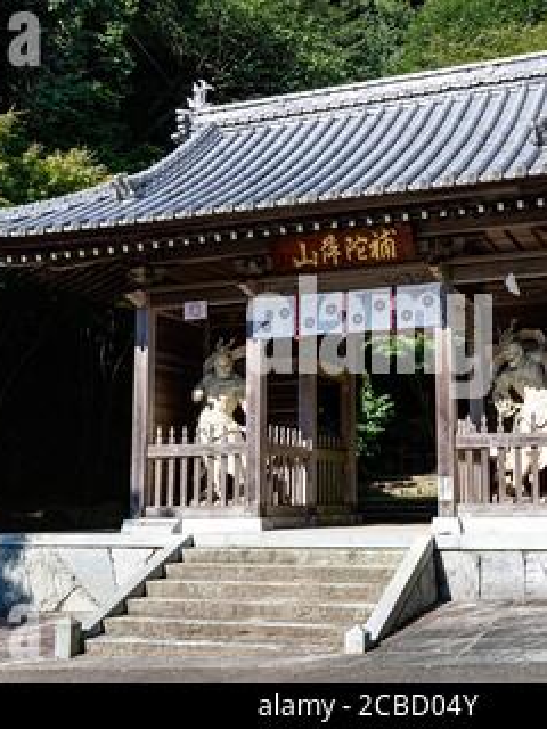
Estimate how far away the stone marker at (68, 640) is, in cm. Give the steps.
Edge pixels: (67, 616), (67, 659)
Actual span across the line of sight ≈ 36.2 cm
Span in pixels = 659 - 616 = 43 px
Focal length ≈ 870 px
Distance from the camera = focal length * actual span / span in pixels = 870 * 36.2 / 43 = 732.4 cm
